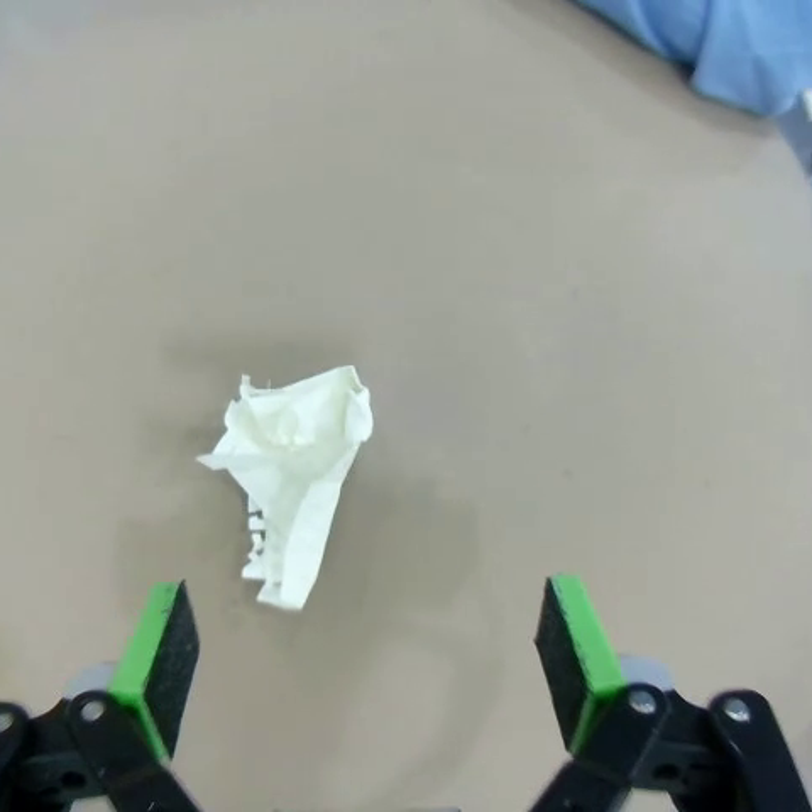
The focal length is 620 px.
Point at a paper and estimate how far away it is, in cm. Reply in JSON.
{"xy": [288, 447], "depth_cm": 23.9}
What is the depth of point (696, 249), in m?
0.302
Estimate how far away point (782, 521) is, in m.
0.310
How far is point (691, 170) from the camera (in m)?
0.303
